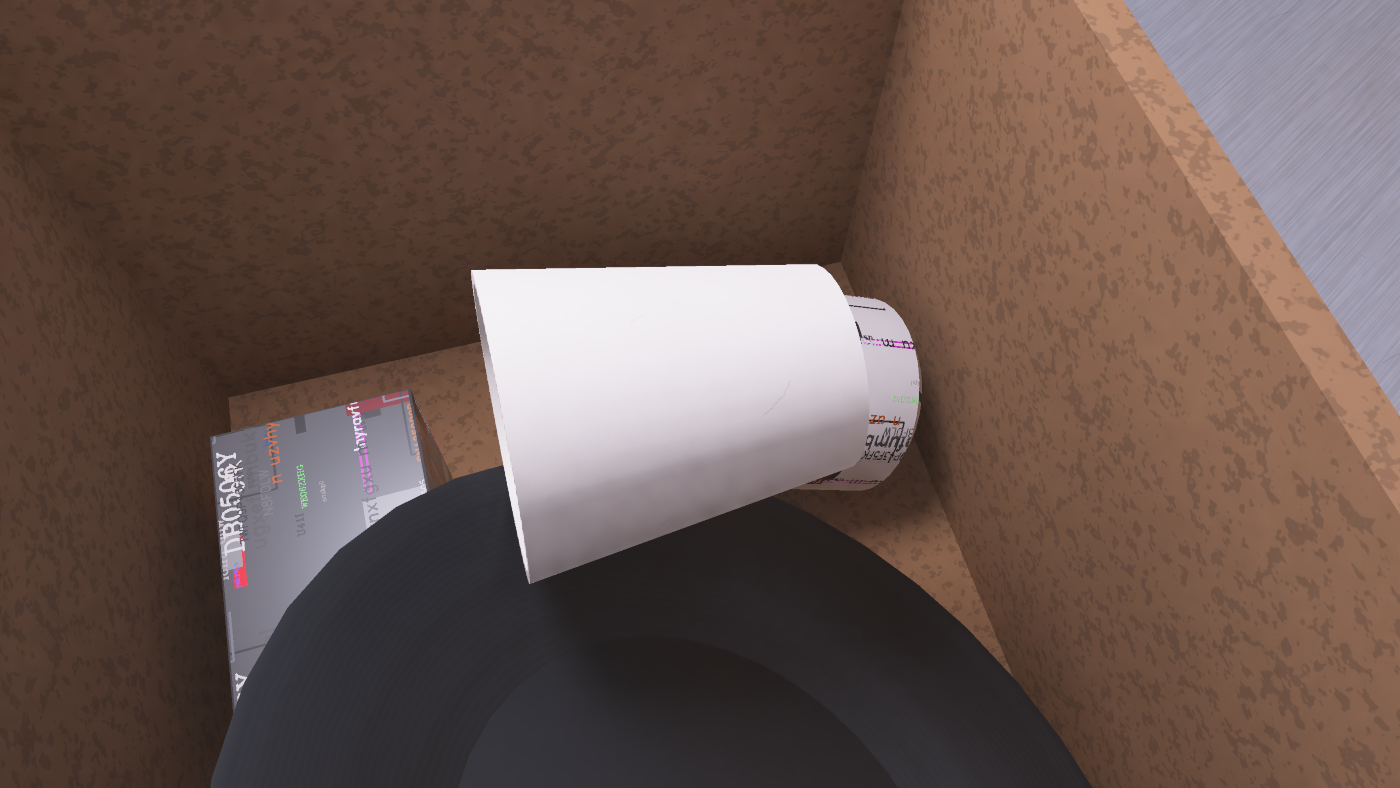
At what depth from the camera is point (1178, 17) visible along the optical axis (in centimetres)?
56.3

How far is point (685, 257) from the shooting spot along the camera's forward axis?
0.441 m

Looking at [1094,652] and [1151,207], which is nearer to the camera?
[1151,207]

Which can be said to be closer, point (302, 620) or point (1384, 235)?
point (302, 620)

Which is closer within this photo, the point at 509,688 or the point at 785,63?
the point at 509,688

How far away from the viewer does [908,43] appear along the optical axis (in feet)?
1.148

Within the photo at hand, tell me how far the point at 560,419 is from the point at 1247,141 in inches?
18.08

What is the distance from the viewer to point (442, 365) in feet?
1.468

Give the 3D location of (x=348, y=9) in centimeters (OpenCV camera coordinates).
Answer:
(-9.9, -10.8, 29.0)

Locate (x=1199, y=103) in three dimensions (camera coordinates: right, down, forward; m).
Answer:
(0.259, -0.151, 0.534)

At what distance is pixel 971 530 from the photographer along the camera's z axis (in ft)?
1.300

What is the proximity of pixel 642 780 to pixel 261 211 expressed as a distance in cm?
23.0

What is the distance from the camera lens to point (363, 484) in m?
0.338

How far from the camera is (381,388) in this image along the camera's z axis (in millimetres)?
442

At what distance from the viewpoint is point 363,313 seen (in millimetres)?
413

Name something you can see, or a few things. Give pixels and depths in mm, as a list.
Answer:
- cup (663, 396): 214 mm

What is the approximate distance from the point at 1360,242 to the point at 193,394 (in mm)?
526

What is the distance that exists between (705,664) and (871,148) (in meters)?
0.222
